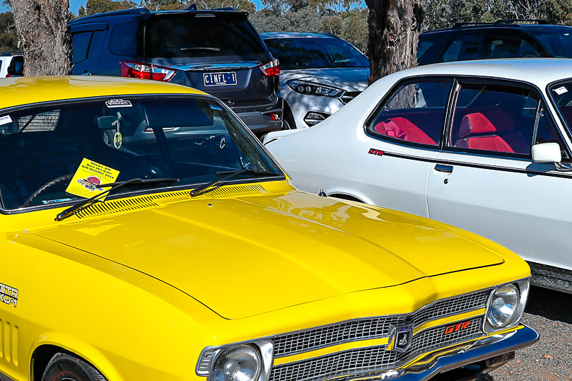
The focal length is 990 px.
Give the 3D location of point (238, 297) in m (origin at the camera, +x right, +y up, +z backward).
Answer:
(-0.16, -0.37, -3.49)

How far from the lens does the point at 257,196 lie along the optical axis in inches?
190

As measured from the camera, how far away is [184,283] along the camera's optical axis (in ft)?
11.7

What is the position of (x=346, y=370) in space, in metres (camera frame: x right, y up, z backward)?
(0.22, -0.66, -3.63)

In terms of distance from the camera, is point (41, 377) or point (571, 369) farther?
point (571, 369)

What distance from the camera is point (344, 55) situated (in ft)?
49.2

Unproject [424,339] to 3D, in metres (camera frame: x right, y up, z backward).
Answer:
(0.55, -0.59, -3.87)

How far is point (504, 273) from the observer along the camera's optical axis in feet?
13.6

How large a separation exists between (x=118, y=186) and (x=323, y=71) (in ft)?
28.3

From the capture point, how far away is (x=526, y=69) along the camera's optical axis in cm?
613

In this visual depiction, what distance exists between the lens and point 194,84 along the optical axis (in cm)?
1081

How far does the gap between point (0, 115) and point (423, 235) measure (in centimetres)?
197

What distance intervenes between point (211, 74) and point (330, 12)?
56352 millimetres

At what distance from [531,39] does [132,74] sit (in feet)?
17.1

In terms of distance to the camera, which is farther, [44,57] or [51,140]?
[44,57]

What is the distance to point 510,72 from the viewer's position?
20.1 feet

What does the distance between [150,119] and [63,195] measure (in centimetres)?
70

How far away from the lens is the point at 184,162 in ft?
16.3

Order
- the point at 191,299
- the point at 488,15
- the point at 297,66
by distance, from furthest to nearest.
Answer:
the point at 488,15 > the point at 297,66 > the point at 191,299

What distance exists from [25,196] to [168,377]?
1.41 meters

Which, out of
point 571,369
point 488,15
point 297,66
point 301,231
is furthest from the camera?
point 488,15

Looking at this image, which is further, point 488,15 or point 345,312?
point 488,15

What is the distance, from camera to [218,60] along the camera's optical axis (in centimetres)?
1123
